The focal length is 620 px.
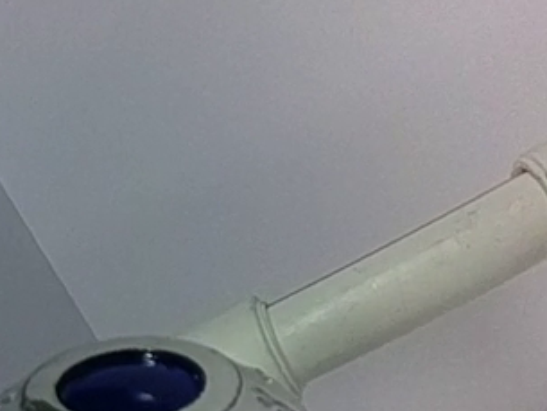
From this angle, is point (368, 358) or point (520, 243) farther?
point (368, 358)

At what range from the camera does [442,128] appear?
0.550 meters

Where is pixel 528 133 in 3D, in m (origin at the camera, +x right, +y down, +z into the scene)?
(0.232, -0.069, 0.532)

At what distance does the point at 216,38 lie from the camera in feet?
1.860

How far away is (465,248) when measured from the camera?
159 millimetres

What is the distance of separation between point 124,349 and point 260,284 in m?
0.567

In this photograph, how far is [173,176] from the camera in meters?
0.620

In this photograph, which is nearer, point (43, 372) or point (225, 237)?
point (43, 372)

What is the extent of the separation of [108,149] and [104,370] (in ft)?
1.908

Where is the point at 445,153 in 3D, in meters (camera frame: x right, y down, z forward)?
(0.158, -0.049, 0.555)

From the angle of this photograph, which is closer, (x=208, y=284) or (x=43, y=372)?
(x=43, y=372)

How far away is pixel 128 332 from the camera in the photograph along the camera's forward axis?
68.8 centimetres

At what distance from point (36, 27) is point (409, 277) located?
559mm

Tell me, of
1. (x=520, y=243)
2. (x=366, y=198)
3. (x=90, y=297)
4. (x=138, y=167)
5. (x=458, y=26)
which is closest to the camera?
(x=520, y=243)

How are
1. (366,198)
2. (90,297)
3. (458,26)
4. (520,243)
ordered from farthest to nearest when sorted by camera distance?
(90,297)
(366,198)
(458,26)
(520,243)

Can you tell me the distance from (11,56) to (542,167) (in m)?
0.594

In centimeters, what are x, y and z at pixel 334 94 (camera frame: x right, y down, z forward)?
(5.7, -10.1, 56.1)

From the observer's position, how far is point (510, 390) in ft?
1.997

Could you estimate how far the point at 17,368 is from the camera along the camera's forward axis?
567 millimetres

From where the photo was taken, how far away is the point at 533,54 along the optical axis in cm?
51.1

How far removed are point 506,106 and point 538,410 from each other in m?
0.320

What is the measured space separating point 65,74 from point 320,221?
30.0 cm

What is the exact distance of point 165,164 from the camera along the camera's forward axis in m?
0.617
